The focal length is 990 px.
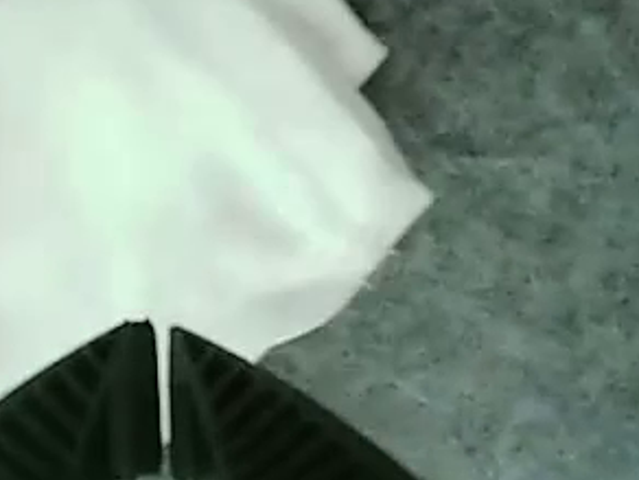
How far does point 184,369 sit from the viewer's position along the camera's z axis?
124 millimetres

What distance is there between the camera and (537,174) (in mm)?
198

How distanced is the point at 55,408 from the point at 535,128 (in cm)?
11.6

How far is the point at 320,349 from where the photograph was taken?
21.0 cm

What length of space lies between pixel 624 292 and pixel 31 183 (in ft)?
0.40

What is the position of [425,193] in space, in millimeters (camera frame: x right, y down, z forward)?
(19, -8, 178)

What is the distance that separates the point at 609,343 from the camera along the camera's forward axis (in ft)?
0.71

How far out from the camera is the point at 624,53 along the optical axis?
0.620 ft

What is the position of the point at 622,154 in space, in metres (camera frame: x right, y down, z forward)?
(0.058, -0.017, 0.198)

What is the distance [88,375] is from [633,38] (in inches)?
4.82

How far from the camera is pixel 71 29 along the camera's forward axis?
16.3 cm

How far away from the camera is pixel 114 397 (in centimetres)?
11.7

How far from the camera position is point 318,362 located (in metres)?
0.21

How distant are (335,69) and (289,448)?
7.7cm

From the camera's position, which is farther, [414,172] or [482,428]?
[482,428]

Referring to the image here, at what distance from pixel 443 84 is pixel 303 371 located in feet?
0.22

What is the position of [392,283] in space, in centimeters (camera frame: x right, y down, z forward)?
(1.5, 0.9, 20.5)

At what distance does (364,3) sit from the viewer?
7.08 inches

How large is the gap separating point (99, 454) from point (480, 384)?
0.12m
